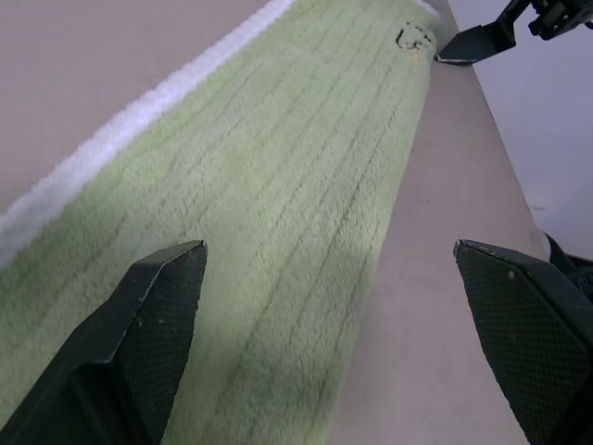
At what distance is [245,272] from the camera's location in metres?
0.136

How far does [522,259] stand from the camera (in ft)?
0.254

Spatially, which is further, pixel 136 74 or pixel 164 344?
pixel 136 74

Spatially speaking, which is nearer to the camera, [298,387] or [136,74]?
[298,387]

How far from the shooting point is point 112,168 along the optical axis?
0.142 meters

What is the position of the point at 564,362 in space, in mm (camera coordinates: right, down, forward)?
(45, 23, 60)

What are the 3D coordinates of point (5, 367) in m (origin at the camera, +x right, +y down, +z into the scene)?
(-0.076, 0.037, 0.093)

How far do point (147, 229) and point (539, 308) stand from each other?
0.385 ft

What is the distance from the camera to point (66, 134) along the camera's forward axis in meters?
0.153

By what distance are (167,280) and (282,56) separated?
0.620 feet

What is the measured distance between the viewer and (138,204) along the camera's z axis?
0.442 ft

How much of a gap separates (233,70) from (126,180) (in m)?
0.097

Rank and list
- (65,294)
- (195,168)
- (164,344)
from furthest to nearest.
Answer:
(195,168), (65,294), (164,344)

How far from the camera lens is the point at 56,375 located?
0.178 feet

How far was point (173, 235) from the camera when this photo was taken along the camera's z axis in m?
0.132

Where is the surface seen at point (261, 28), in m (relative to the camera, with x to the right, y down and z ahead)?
(-0.023, -0.128, 0.238)

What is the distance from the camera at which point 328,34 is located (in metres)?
0.257

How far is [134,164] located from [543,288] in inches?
5.52

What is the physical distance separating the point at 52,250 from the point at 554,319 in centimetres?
13.3

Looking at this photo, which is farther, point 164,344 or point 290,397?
point 290,397

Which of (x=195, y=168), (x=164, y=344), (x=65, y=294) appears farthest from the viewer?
(x=195, y=168)

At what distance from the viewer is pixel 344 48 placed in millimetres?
253

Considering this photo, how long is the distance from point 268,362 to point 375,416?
41mm
